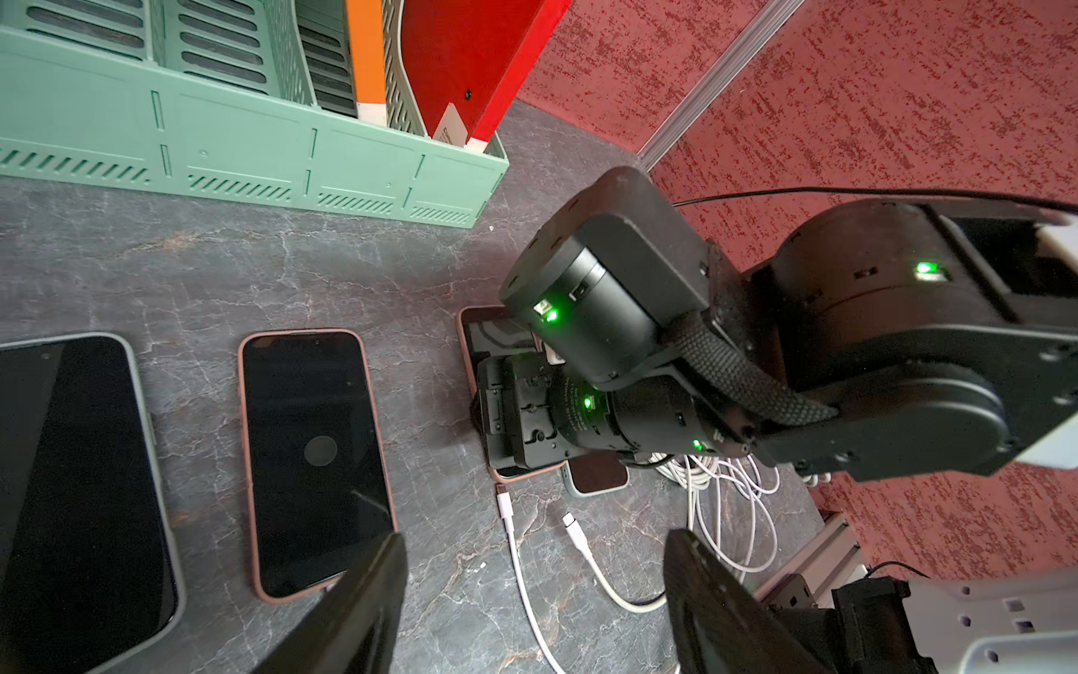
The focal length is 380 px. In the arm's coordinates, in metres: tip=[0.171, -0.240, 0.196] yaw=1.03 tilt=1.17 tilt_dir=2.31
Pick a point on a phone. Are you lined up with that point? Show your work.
Phone: pixel (320, 499)
Where the gripper would land if lowered vertically: (359, 588)
Gap right in the image ≈ -0.035 m
Gap up in the image ≈ 0.041 m
Image right, in the arm's axes = (cos(yaw), sin(yaw)) = (cos(1.03), sin(1.03)) = (0.515, 0.857)
Image up, in the arm's axes = (-sin(yaw), cos(yaw)) = (-0.857, 0.515)
Move = gap right × image right + gap up × image up = -0.035 × (0.515, 0.857) + 0.041 × (-0.857, 0.515) = (-0.053, -0.009) m
New position = tip + move = (0.171, -0.240) + (-0.053, -0.009) = (0.118, -0.249) m
Distance to move = √((-0.053)² + (-0.009)²) = 0.054 m
Lined up (within 0.02 m)? 0.054 ≥ 0.02, so no
